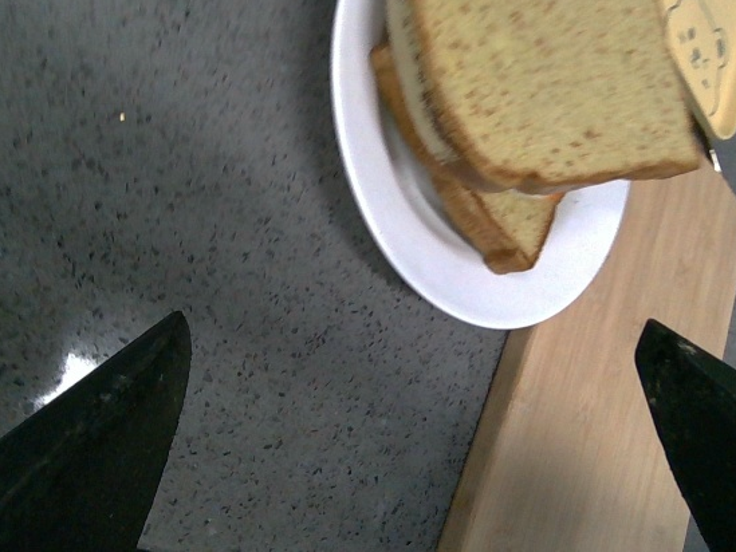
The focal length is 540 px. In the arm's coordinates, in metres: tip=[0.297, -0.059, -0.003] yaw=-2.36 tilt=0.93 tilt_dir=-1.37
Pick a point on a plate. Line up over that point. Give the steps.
Plate: at (394, 224)
Spot straight below the gripper: (208, 338)
Gap right in the image ≈ 0.055 m
Gap up in the image ≈ 0.043 m
Image right, in the arm's axes = (cos(yaw), sin(yaw)) = (cos(-2.36), sin(-2.36)) = (-0.710, -0.704)
Image up, in the arm's axes = (-sin(yaw), cos(yaw)) = (0.704, -0.710)
Move = gap right × image right + gap up × image up = 0.055 × (-0.710, -0.704) + 0.043 × (0.704, -0.710) = (-0.009, -0.069) m
Goal = tip + move = (0.297, -0.059) + (-0.009, -0.069) = (0.288, -0.128) m
Length of the move = √((-0.009)² + (-0.069)²) = 0.070 m
Lined up before moving (within 0.02 m)? 0.070 ≥ 0.02, so no
